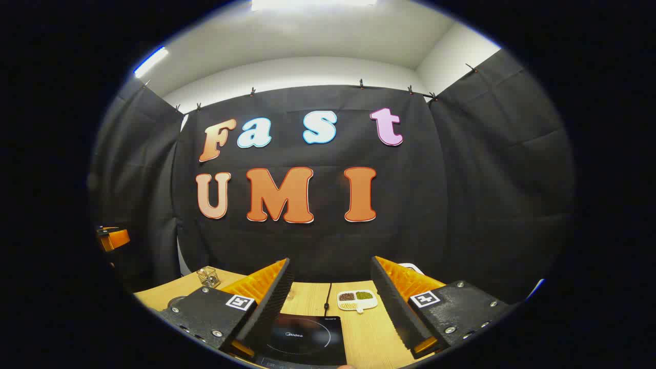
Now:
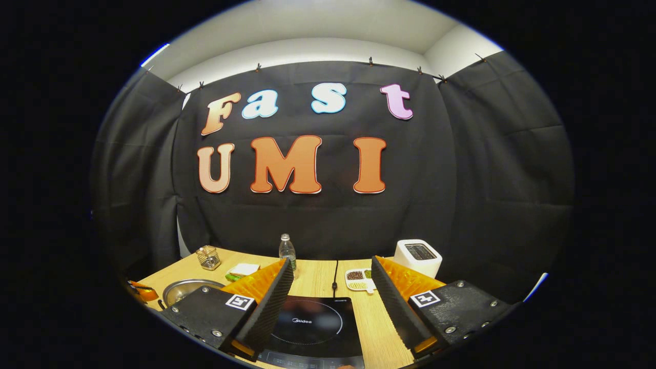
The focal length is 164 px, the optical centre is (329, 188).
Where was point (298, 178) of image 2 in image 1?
[291, 209]
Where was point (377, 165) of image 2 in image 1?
[368, 194]
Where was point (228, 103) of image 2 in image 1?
[224, 130]
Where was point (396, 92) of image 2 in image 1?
[386, 117]
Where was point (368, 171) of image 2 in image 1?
[359, 201]
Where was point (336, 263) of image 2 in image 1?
[329, 286]
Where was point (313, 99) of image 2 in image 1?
[305, 129]
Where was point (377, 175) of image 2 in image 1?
[367, 204]
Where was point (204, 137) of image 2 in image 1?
[201, 163]
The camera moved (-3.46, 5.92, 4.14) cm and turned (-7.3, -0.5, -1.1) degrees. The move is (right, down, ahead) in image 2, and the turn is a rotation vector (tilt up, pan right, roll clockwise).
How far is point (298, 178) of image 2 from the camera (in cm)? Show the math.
Match in image 1: (291, 209)
Lens distortion: small
With the camera's turn undone = (291, 209) rotated by (7.3, 0.5, 1.1) degrees = (293, 187)
Parallax in y = 187 − 178 = 9 px, too small to triangulate
Depth ≈ 76.0 cm
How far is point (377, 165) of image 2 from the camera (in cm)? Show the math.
Match in image 1: (368, 194)
Lens distortion: small
With the camera's turn undone = (368, 194) rotated by (7.3, 0.5, 1.1) degrees = (370, 174)
Parallax in y = 174 − 165 = 9 px, too small to triangulate
Depth ≈ 74.8 cm
